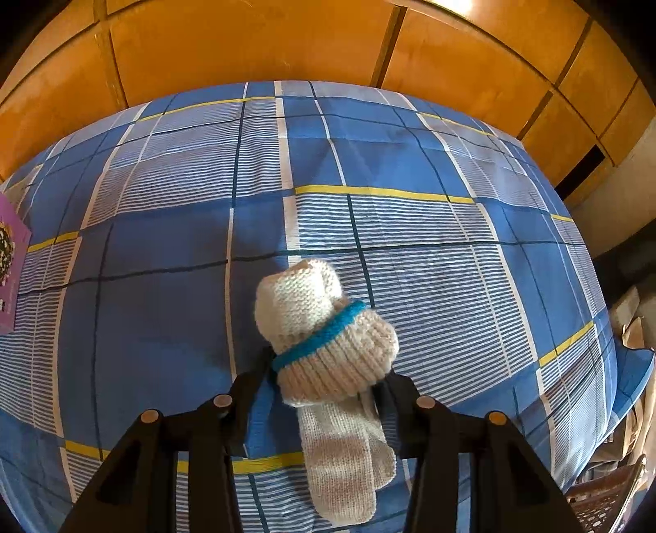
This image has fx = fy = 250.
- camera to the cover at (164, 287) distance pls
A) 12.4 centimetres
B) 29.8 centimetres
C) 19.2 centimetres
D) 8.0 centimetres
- A
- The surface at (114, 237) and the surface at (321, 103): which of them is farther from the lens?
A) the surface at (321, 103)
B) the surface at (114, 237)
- A
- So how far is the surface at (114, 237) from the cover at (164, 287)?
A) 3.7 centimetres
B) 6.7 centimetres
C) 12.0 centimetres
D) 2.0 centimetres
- B
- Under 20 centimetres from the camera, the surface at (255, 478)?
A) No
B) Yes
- B
